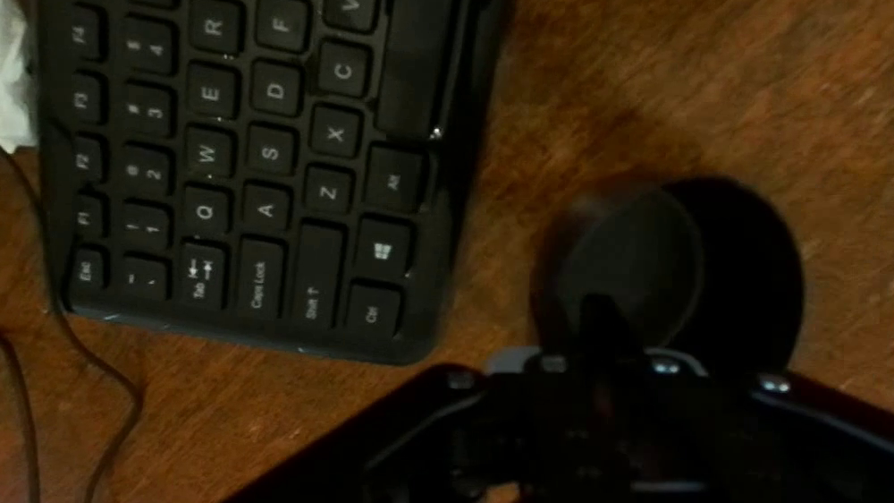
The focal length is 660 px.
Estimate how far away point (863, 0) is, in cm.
19.2
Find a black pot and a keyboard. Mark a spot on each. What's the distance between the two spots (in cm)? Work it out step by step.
Black pot: pixel (668, 259), depth ~ 21.9 cm
Keyboard: pixel (265, 145), depth ~ 20.3 cm
Offset across the image ~ 13.5 cm
Depth offset = 21.9 - 20.3 = 1.6 cm
Distance = sqrt(offset across the image**2 + depth offset**2) = sqrt(13.5**2 + 1.6**2) = 13.6 cm
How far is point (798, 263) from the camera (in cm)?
21.5
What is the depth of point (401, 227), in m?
0.214
